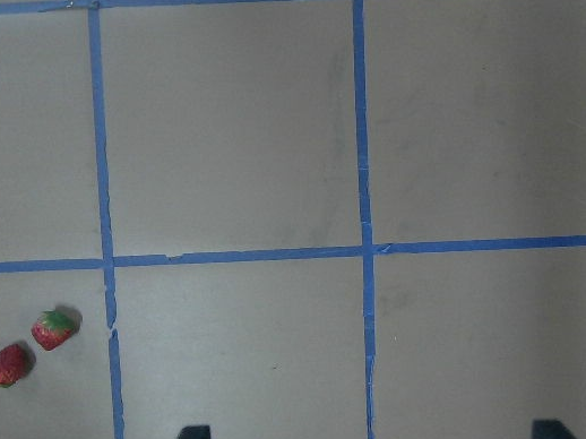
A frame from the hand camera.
fingertips to the small red strawberry at (53,328), forward component along the tool axis only? Use centimeters.

Around 30.3 centimetres to go.

Give the horizontal offset in the image from the fingertips to the small red strawberry at (53,328). Use centimeters.

26.1 centimetres to the left or so.

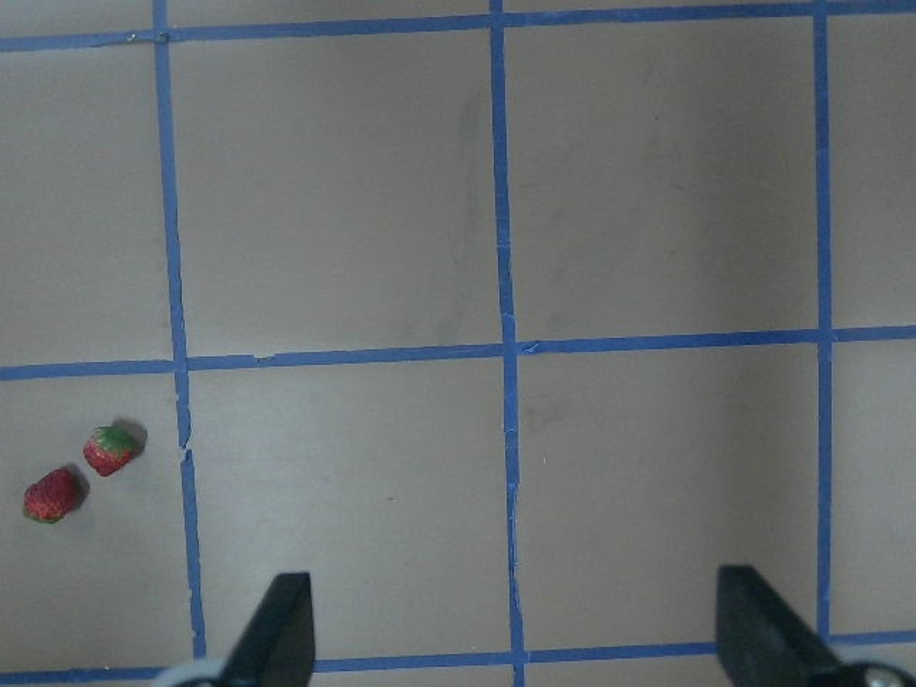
fingertips to the small red strawberry at (55,494), forward component along the tool axis only? Use centimeters.

Around 30.3 centimetres to go.

Give the horizontal offset in the image from the fingertips to the small red strawberry at (55,494). Use centimeters.

30.5 centimetres to the left or so.

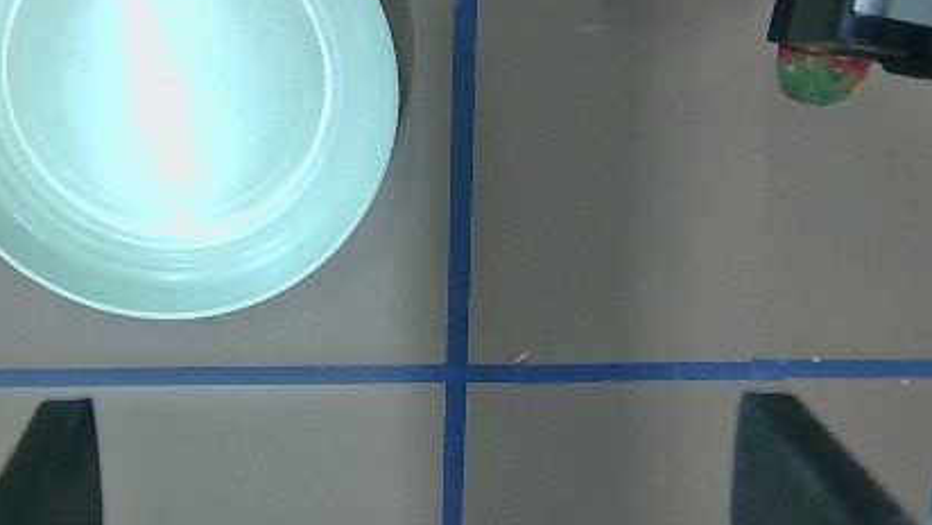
fingertips to the plate at (152,62), forward component along the tool axis only? Use centimeters.

Around 28.9 centimetres to go.

Give the horizontal offset in the image from the fingertips to the plate at (152,62). Use centimeters.

9.6 centimetres to the left or so.

